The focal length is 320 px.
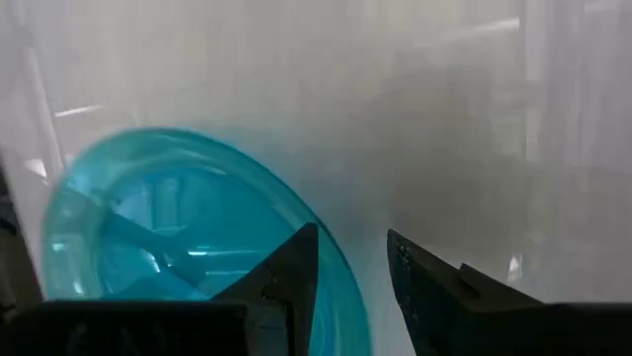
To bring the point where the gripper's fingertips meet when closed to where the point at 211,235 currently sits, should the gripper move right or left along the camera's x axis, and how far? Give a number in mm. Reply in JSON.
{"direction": "left", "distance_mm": 55}

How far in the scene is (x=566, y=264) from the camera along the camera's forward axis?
0.308 feet

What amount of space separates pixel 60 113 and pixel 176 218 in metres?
0.09

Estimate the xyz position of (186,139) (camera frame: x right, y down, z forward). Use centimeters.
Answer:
(-5.4, -1.6, 13.0)

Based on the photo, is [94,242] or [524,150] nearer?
[524,150]

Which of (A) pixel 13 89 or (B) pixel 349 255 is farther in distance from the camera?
(A) pixel 13 89

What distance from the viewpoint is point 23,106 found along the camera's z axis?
0.17 meters

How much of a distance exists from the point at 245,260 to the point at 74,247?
3.78 inches

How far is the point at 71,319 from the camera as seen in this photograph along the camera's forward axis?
0.04 meters

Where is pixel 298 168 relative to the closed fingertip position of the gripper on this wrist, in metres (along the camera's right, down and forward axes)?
(-0.017, -0.022, 0.007)

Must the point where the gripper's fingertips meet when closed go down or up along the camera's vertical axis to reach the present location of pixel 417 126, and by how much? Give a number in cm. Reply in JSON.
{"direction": "up", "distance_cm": 3.5}

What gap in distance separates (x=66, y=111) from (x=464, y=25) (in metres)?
0.18

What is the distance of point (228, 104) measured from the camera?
123 mm

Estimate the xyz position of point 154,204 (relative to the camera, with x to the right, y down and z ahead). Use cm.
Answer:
(-7.3, 1.1, 14.2)

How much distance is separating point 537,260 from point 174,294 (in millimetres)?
144

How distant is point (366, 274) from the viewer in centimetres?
11.5

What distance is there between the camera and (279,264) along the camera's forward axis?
75 millimetres

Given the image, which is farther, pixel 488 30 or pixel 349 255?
pixel 349 255

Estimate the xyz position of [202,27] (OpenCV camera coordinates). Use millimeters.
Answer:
(-43, -58, 120)

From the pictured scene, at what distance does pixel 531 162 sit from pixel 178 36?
5.19 inches

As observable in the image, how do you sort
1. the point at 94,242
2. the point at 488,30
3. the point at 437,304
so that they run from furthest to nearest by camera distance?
1. the point at 94,242
2. the point at 488,30
3. the point at 437,304

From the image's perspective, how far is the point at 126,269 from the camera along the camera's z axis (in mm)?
151

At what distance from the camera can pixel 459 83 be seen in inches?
3.68

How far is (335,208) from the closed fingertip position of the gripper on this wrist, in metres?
0.01

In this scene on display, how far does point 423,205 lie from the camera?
105 millimetres

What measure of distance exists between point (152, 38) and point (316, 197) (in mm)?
94

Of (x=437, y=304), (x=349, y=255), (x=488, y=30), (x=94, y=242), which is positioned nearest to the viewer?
(x=437, y=304)
